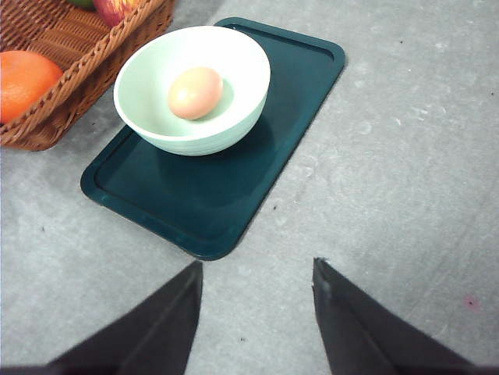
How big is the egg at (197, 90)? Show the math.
True size ~ 5.5 cm
Edges: (174, 114), (216, 72)
Size in the image = sqrt((216 - 174)**2 + (114 - 72)**2) = 59 px
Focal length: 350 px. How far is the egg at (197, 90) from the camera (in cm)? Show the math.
Distance from the camera = focal length * true size / size in the image = 350 * 5.5 / 59 = 32.6 cm
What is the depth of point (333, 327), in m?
0.099
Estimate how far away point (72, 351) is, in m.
0.072
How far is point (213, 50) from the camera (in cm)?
33.4
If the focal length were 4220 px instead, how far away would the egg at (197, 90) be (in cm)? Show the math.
Distance from the camera = focal length * true size / size in the image = 4220 * 5.5 / 59 = 393.4 cm
